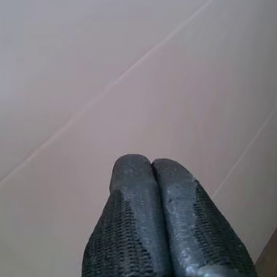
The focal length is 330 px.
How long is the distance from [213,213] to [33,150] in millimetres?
140

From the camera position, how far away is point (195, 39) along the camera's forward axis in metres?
0.271

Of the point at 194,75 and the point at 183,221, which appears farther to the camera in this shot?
the point at 194,75

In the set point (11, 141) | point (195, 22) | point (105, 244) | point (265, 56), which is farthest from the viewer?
point (265, 56)

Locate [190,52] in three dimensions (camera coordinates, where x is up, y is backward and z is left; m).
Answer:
(0.071, -0.271, -0.042)

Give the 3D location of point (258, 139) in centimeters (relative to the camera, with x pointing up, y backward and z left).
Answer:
(-0.1, -47.3, -17.2)

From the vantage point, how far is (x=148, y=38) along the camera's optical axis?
8.85 inches

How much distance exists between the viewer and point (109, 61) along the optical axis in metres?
0.204

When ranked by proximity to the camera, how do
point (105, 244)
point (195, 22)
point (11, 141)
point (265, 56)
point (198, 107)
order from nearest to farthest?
1. point (105, 244)
2. point (11, 141)
3. point (195, 22)
4. point (198, 107)
5. point (265, 56)

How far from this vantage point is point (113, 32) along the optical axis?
0.198m

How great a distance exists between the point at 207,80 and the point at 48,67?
0.179 metres

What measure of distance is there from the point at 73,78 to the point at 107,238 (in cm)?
14.1

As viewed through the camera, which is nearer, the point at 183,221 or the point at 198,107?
the point at 183,221

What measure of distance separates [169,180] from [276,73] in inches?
16.85

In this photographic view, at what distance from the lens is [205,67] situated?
300mm

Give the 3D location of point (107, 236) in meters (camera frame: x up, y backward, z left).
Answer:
(-0.018, -0.061, 0.006)

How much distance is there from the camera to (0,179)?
17.6 centimetres

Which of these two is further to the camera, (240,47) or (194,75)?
(240,47)

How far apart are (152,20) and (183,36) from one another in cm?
4.2

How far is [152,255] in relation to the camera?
5.8 cm

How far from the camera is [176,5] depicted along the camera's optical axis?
23.6 centimetres

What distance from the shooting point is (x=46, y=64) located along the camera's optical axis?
0.560 feet
